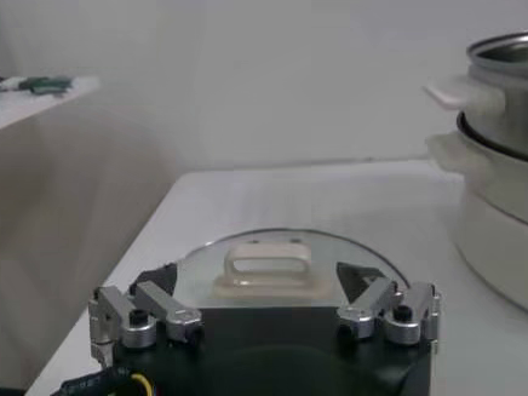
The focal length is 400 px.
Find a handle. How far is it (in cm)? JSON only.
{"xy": [458, 93], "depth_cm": 34.0}
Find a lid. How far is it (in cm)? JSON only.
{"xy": [262, 268], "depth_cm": 41.1}
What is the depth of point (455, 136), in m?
0.40
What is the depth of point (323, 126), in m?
0.72
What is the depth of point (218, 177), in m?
0.75
